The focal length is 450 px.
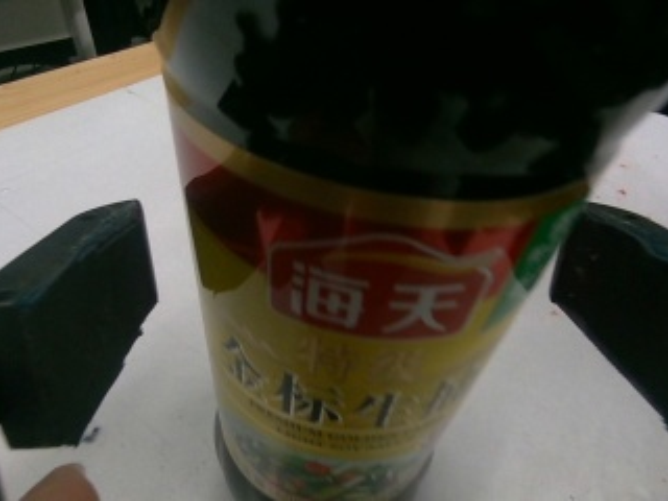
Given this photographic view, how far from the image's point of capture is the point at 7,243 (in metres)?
0.23

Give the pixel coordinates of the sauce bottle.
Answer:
(358, 314)

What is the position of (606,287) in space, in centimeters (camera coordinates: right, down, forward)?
(5.0, 0.7, 8.3)

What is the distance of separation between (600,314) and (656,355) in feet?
0.04

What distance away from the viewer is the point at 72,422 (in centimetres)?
6.7

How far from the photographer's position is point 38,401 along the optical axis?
62 mm

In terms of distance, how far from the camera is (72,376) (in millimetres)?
67

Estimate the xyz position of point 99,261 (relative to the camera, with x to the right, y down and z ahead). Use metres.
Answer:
(-0.037, 0.002, 0.071)

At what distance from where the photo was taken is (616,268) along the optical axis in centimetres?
8.0

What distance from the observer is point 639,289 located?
0.08 metres

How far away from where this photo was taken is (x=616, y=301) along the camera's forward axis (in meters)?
0.08

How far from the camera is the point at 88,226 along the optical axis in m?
0.08

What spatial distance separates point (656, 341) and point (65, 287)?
3.62 inches
